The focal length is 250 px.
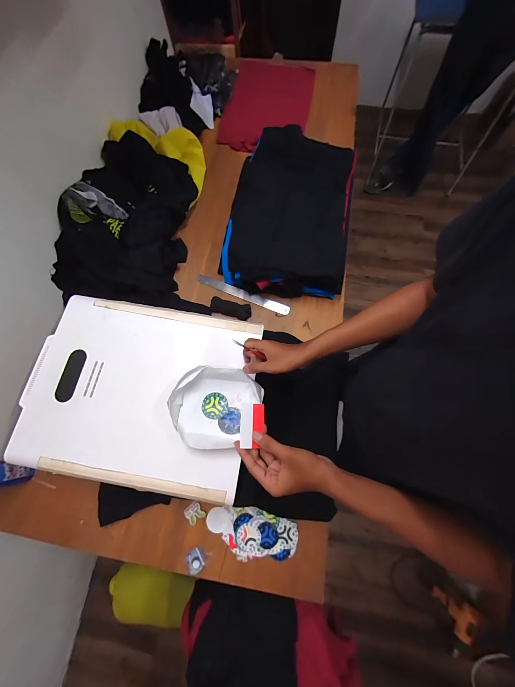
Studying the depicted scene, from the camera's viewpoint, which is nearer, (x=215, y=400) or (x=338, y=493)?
(x=338, y=493)

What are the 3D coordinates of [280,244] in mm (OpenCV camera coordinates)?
(74, -324, 827)

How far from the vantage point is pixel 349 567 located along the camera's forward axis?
124.1 centimetres

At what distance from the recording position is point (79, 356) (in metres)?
0.599

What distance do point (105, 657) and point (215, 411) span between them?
1541 mm

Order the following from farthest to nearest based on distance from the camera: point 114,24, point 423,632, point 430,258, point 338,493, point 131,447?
1. point 430,258
2. point 423,632
3. point 114,24
4. point 131,447
5. point 338,493

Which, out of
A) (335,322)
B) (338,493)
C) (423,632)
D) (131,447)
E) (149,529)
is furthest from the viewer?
(423,632)

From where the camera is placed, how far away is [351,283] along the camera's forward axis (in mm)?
1699

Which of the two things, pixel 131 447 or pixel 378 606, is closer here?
pixel 131 447

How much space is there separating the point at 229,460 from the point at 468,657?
1.599m

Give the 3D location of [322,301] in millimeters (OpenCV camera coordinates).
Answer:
(210, -137, 818)

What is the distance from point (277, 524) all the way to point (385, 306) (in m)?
0.572

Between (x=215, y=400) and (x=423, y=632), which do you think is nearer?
(x=215, y=400)

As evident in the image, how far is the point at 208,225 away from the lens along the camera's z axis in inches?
36.45

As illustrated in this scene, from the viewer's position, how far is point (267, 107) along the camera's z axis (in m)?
1.145

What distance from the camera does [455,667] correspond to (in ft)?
3.833

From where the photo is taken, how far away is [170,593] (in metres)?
1.155

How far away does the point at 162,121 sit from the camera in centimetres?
97.1

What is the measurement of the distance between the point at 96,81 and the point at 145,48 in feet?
0.845

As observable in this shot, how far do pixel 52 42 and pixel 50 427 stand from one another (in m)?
1.148

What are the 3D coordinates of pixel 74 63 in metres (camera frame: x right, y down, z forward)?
(-0.614, -0.938, 0.848)

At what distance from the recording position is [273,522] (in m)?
0.626

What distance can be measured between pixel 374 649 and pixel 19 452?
1.720m
